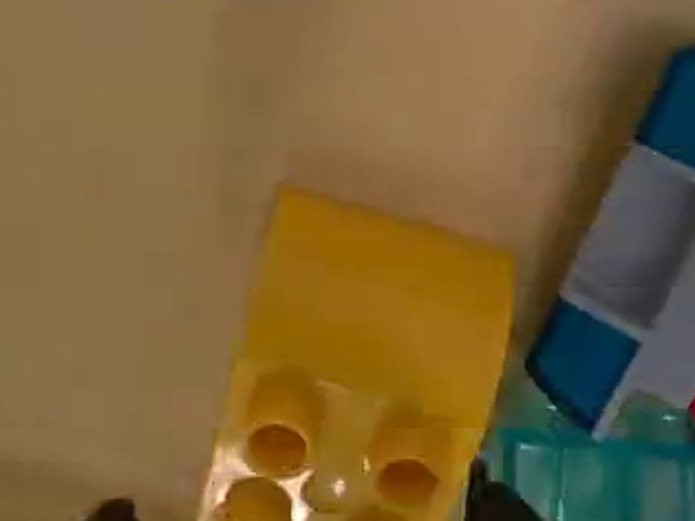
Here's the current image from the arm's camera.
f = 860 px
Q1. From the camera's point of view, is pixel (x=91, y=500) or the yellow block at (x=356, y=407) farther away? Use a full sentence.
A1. Between the yellow block at (x=356, y=407) and pixel (x=91, y=500), the greater distance from the camera belongs to pixel (x=91, y=500).

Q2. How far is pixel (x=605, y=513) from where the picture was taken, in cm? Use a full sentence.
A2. From the lens, pixel (x=605, y=513) is about 11.9 cm away.

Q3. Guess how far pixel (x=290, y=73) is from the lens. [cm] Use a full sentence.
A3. Pixel (x=290, y=73) is at a depth of 11.2 cm.

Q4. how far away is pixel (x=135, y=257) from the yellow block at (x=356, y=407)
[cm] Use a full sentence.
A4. The distance separating the yellow block at (x=356, y=407) and pixel (x=135, y=257) is roughly 4.0 cm.

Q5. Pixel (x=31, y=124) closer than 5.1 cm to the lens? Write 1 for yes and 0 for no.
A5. 0

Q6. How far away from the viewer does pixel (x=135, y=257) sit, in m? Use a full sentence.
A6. From the lens, pixel (x=135, y=257) is about 0.124 m away.

